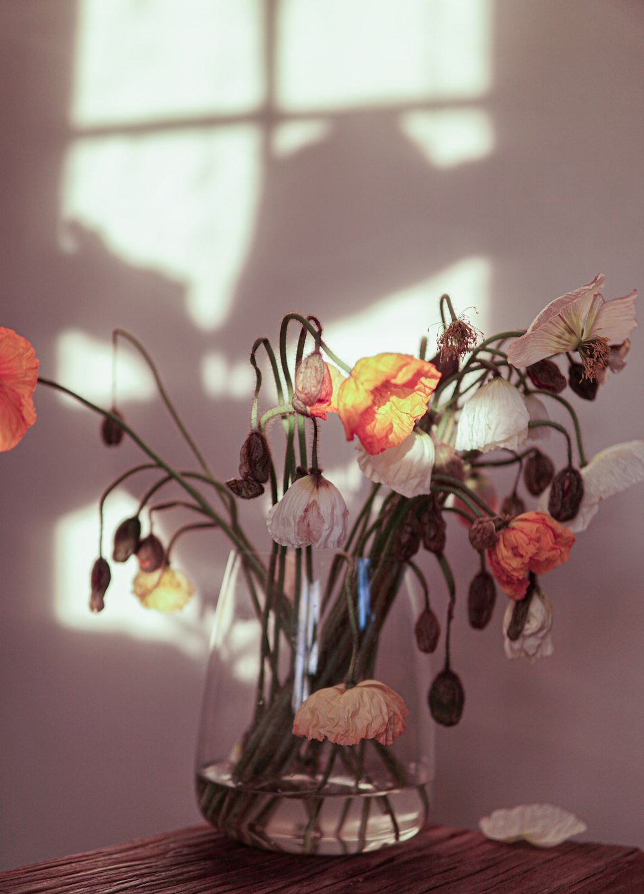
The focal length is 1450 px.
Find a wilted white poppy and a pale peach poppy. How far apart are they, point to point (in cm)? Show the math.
Wilted white poppy: at (310, 515), depth ≈ 86.1 cm
Pale peach poppy: at (352, 714), depth ≈ 86.8 cm
Difference across the image ≈ 12.3 cm
Depth difference = 86.8 - 86.1 = 0.7 cm
Straight-line distance = √(difference across the image² + depth difference²) = √(12.3² + 0.7²) = 12.3 cm
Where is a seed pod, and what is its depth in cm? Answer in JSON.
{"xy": [565, 494], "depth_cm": 94.3}
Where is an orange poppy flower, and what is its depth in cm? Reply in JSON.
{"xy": [386, 399], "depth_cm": 84.9}
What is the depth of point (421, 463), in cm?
88.5
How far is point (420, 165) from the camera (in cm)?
119.0
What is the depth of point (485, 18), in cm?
116.8
